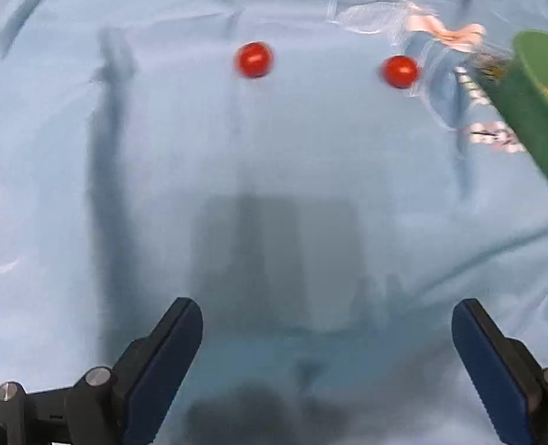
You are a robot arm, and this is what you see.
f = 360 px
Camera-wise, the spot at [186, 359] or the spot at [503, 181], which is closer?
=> The spot at [186, 359].
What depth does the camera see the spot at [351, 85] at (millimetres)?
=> 264 millimetres.
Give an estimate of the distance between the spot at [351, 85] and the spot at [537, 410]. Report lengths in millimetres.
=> 258 millimetres.
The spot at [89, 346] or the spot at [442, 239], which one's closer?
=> The spot at [89, 346].
